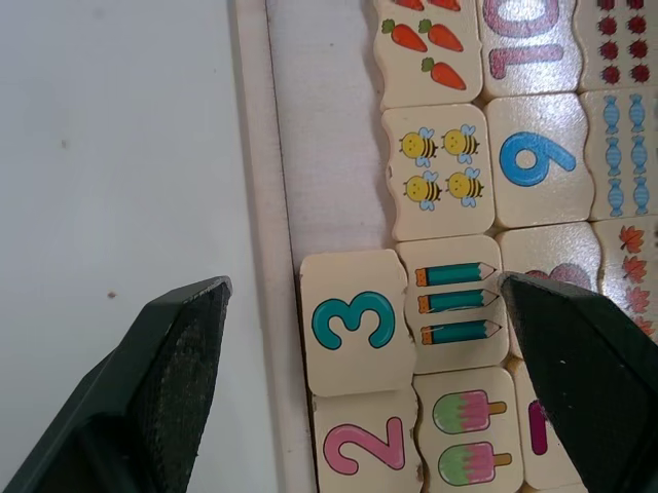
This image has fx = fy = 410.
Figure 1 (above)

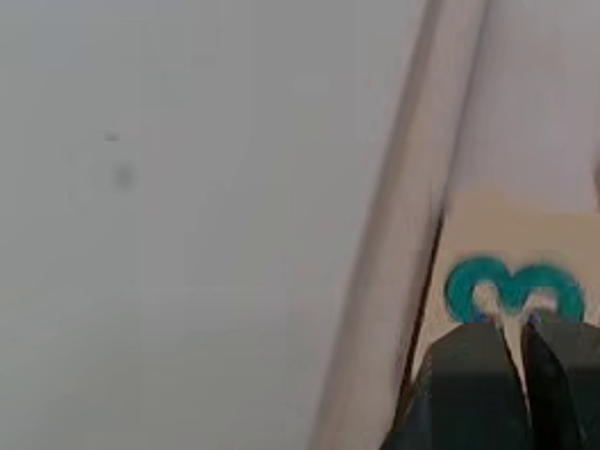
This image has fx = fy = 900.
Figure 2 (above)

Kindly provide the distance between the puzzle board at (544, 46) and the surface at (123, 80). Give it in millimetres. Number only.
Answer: 76
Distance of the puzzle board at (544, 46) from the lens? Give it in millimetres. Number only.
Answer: 164
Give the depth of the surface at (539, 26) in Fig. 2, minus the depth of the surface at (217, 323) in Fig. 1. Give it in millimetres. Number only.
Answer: 77
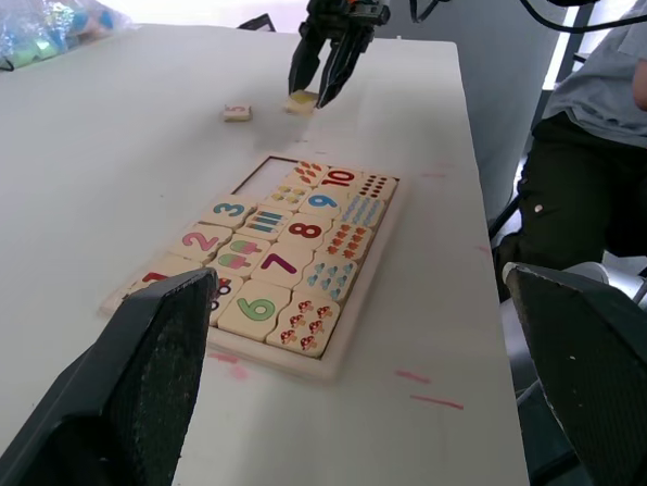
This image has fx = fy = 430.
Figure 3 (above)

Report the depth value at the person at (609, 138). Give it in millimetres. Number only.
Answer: 952
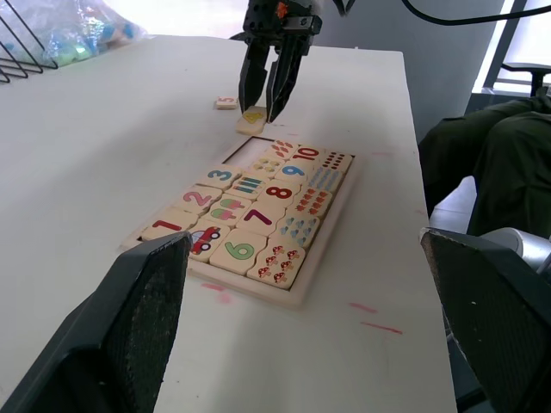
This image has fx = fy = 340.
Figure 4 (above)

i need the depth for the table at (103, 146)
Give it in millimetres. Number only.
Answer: 348
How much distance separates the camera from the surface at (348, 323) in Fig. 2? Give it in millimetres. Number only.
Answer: 135
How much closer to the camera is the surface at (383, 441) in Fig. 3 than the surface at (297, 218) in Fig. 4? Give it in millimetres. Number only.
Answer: 81
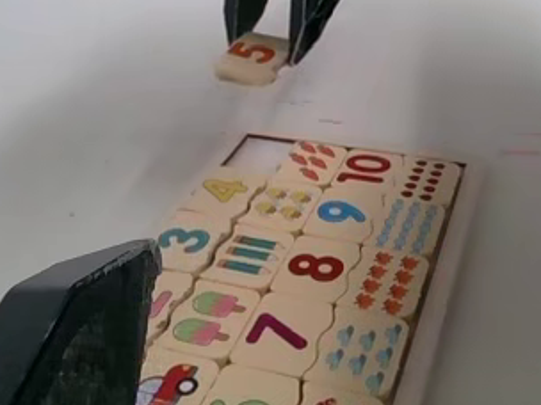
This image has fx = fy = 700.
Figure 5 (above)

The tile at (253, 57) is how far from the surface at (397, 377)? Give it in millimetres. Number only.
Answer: 182
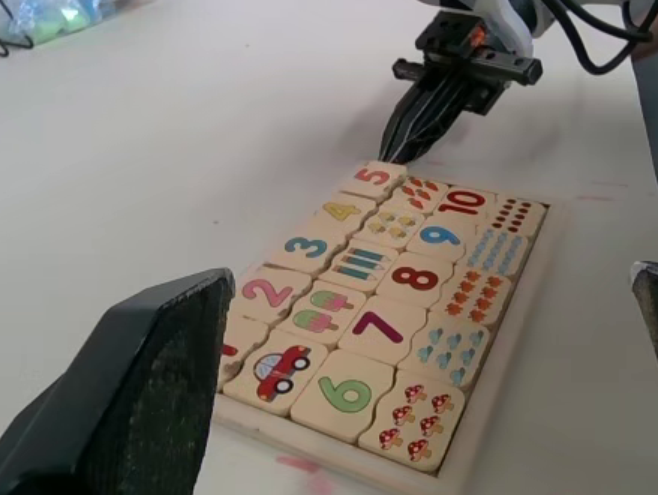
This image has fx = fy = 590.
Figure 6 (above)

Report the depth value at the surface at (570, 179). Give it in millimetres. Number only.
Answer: 347
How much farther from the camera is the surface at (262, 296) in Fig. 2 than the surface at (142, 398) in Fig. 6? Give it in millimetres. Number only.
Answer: 69
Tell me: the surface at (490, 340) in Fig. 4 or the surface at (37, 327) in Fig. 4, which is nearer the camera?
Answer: surface at (490, 340) in Fig. 4
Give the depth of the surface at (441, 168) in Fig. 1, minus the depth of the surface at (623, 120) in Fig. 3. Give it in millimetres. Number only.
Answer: -832
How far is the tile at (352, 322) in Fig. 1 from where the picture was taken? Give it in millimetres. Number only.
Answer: 104
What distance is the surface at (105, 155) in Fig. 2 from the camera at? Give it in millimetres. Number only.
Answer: 150
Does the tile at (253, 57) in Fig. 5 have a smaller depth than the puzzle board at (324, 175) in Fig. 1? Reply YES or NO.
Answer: NO
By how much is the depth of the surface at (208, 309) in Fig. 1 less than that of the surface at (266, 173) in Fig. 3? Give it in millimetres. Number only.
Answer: 261
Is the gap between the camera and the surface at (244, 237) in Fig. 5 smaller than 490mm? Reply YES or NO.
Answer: YES
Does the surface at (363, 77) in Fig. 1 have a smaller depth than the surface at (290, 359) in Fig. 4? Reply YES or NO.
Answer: YES
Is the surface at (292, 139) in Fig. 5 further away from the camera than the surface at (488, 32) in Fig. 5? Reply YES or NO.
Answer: NO
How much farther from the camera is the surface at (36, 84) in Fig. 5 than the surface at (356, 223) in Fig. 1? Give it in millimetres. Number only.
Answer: 326
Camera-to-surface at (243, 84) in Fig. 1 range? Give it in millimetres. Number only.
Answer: 110
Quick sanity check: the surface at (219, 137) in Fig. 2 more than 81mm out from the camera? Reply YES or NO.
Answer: YES
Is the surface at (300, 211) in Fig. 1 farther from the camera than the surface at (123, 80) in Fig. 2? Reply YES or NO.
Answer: NO
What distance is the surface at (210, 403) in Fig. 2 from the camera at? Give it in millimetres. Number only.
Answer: 128
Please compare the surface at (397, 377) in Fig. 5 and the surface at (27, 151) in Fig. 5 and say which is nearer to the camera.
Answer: surface at (397, 377) in Fig. 5
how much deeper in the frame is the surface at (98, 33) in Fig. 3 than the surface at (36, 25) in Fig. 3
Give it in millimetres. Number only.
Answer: 97
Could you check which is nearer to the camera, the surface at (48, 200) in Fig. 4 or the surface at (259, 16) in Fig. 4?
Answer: surface at (48, 200) in Fig. 4
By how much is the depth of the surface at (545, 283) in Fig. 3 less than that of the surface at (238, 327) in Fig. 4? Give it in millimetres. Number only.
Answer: 95
